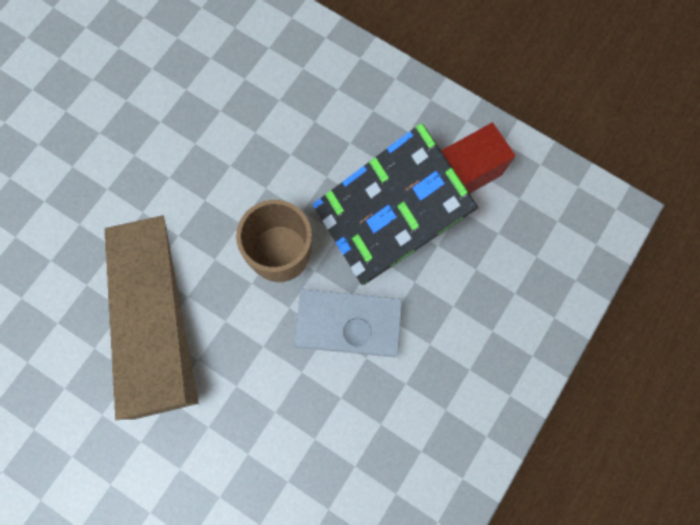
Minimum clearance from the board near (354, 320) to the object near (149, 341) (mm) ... 109
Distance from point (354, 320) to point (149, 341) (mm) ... 209
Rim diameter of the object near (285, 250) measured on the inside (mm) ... 65
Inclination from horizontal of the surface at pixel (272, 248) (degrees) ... 0
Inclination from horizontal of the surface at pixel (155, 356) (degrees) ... 16
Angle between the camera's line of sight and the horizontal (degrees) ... 76
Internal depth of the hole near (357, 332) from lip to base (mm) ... 9
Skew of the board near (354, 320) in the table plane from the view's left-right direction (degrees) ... 6
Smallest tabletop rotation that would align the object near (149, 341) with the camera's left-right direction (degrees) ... 76
